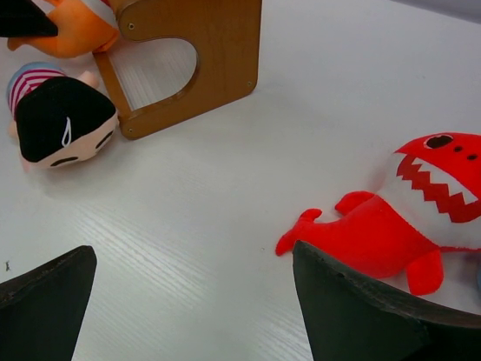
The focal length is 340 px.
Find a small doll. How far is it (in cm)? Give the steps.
Position in the image: (65, 121)
Edges: (13, 118), (114, 106)
Apparent span = √((114 − 13)² + (118 − 106)²) = 102 px
True span ≈ 11.1 cm
Distance from the camera = focal length × true span / apparent span = 340 × 11.1 / 102 = 37.0 cm
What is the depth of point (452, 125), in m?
0.418
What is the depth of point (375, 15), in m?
0.514
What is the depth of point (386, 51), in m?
0.481
